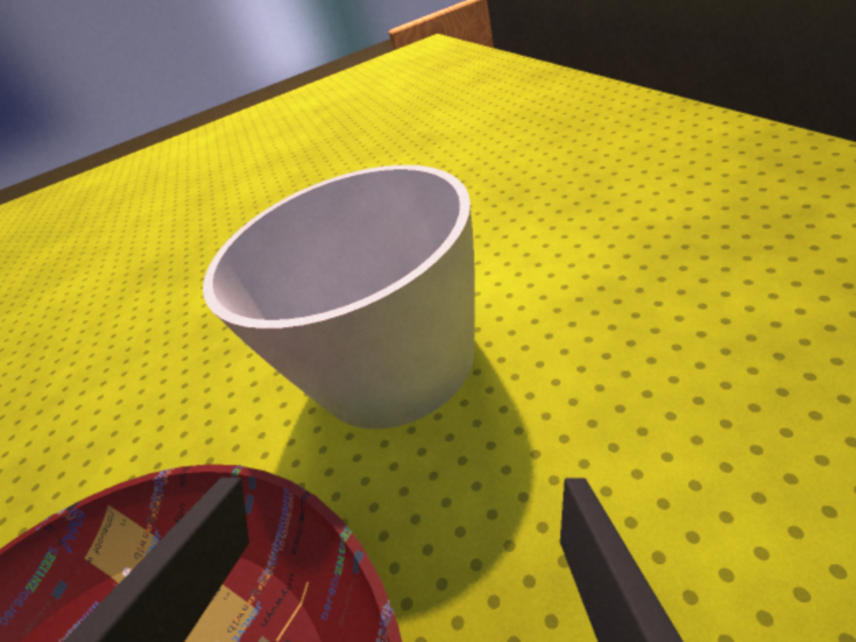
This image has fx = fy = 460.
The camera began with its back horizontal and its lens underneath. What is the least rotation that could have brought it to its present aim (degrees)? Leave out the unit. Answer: 51
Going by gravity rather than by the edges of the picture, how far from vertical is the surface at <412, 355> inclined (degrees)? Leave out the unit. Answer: 10
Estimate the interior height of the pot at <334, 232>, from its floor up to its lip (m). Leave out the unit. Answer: 0.069
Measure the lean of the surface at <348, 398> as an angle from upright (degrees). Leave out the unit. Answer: 11
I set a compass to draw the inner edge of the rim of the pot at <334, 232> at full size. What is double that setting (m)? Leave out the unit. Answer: 0.097
